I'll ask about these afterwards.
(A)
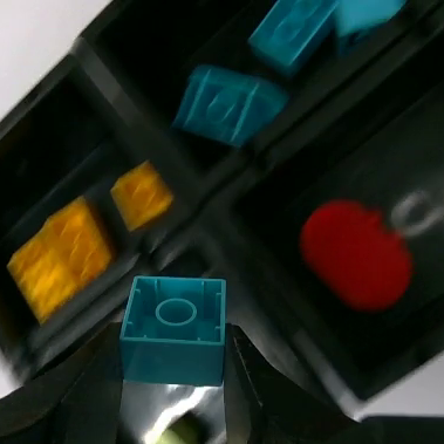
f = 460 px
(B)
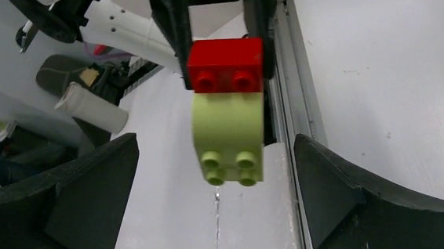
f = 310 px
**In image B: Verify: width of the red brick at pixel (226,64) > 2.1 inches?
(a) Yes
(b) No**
(b) No

